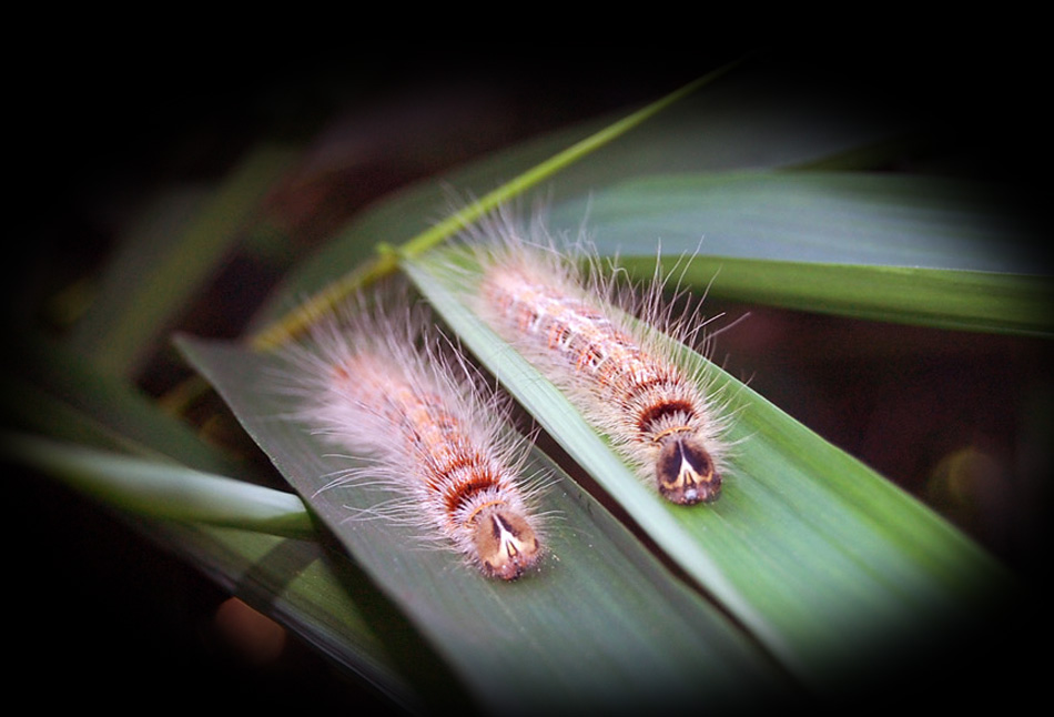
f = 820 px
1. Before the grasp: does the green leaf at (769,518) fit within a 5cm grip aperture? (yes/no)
yes
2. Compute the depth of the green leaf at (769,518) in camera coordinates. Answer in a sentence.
The camera is 10.8cm from the green leaf at (769,518).
